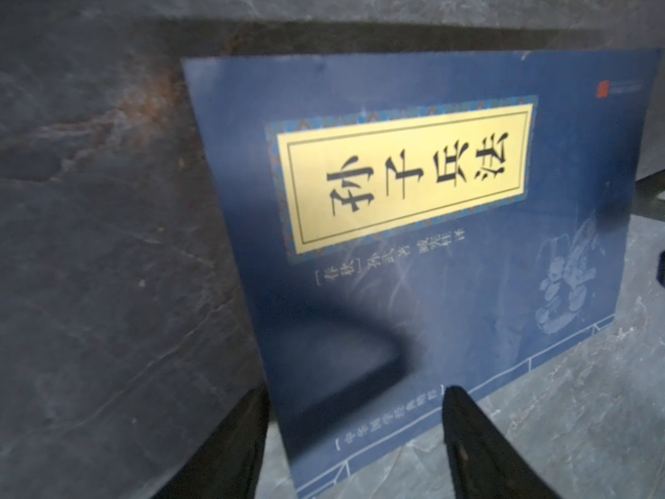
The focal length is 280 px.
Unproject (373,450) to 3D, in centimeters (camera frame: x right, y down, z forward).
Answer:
(1.6, 7.2, 10.7)

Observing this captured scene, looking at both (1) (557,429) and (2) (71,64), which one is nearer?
(2) (71,64)

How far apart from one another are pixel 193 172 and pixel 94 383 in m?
0.062

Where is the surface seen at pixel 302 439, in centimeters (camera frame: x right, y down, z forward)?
(-1.0, 5.9, 9.5)

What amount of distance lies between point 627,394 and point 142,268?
299 millimetres

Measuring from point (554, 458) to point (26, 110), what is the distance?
0.911ft

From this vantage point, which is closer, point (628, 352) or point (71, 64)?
point (71, 64)

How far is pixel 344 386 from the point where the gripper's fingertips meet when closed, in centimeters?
0.6

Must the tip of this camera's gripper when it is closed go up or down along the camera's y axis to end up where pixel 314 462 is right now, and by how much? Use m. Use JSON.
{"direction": "down", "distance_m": 0.020}

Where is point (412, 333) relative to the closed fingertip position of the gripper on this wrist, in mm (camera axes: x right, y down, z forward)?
(23, -21, 6)

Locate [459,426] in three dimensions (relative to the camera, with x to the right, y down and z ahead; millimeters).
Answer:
(37, 48, 80)

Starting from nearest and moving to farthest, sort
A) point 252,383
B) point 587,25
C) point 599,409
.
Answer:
point 252,383, point 587,25, point 599,409

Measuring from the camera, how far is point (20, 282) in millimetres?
77

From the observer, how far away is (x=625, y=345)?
0.581 ft

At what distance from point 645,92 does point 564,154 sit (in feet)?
0.178

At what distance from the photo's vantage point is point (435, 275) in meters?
0.098

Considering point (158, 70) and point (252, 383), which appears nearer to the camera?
point (158, 70)

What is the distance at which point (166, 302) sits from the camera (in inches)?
3.44

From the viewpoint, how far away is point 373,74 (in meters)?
0.073

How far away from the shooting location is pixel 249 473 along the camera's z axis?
85 millimetres

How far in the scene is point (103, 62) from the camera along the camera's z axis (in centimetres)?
7.5

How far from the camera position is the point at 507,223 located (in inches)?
4.10

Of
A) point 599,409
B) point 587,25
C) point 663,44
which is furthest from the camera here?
point 599,409

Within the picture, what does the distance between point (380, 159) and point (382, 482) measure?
5.04 inches

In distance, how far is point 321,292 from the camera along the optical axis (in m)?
0.085

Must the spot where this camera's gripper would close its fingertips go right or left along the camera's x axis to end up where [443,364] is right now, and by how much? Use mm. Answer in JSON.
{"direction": "right", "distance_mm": 39}

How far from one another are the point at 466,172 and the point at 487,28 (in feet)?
0.212
